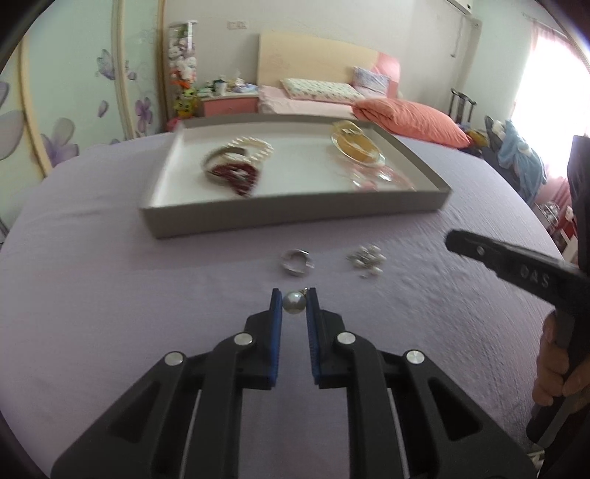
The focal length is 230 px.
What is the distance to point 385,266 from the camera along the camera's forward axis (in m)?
0.180

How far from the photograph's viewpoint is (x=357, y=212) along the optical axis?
0.676 feet

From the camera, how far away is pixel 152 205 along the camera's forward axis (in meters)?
0.171

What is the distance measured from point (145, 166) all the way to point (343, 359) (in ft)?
1.020

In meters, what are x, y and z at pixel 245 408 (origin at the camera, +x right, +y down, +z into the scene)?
(-0.028, 0.095, 0.100)

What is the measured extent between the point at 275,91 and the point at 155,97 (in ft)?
3.422

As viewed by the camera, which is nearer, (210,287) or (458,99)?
(210,287)

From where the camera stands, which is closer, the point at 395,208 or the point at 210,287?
the point at 210,287

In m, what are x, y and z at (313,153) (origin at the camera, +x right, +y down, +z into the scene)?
(0.027, -0.118, 0.291)

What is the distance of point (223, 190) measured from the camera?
0.712 ft

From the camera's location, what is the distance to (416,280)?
17.3 cm

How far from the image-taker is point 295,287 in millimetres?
158

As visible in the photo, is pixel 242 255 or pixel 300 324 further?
pixel 242 255

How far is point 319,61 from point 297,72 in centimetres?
24.7

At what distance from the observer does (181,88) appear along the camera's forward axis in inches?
56.18

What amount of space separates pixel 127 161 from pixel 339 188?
30.1 centimetres

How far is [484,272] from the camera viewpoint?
0.188 meters

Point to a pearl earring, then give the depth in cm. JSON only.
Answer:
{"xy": [294, 302], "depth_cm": 12.1}
